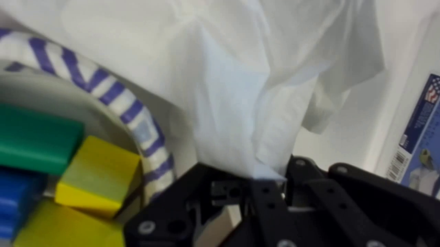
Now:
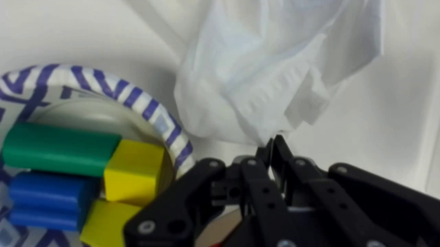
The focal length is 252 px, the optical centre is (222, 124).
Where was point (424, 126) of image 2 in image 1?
[375, 134]
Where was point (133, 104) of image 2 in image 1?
moved
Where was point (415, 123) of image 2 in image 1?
[367, 131]
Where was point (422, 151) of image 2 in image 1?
[369, 158]
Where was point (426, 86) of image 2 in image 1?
[383, 95]
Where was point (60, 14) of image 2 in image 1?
out of view
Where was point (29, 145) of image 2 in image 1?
out of view
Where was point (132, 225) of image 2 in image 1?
on the gripper
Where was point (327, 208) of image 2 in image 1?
on the gripper
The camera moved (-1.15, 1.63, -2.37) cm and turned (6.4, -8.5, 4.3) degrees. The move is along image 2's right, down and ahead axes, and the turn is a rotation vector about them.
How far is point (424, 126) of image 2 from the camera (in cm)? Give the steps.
In image 1: (375, 134)
Lens distortion: small
Without the rotation = (375, 134) rotated by (-6.4, 8.5, -4.3) degrees = (435, 151)
Shift in y = 151 - 126 = 25 px
Pixels from centre = 151 - 124 = 27 px
Depth = (focal length * move down - pixels from centre * move ahead) / shift = (252 * 1.63 - 27 * (-2.37)) / 25 = (410.76 - (-63.99)) / 25 = 474.75 / 25 = 19.0 cm
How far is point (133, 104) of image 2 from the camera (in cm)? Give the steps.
In image 1: it moved, so can't triangulate
Depth by eye ~ 13.4 cm
